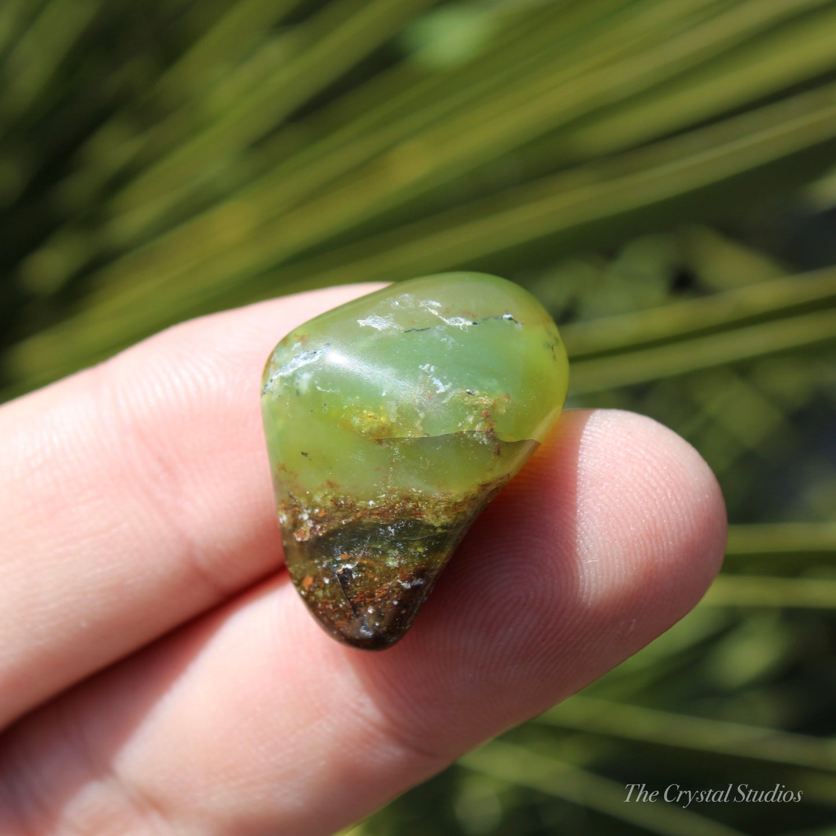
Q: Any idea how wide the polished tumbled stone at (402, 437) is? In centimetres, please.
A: 1.7 centimetres
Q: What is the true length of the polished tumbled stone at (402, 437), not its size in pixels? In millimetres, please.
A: 25 millimetres
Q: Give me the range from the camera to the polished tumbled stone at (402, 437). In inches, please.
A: 3.2 inches
